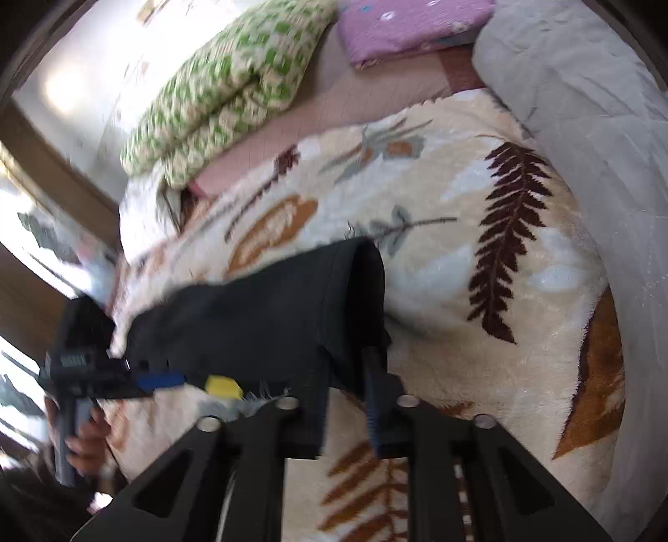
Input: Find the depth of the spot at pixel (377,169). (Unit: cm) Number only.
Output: 28.3
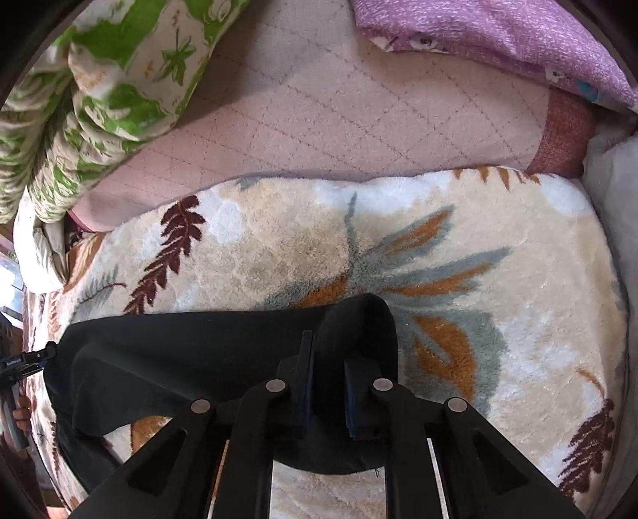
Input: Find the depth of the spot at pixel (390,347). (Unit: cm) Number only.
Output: 10.7
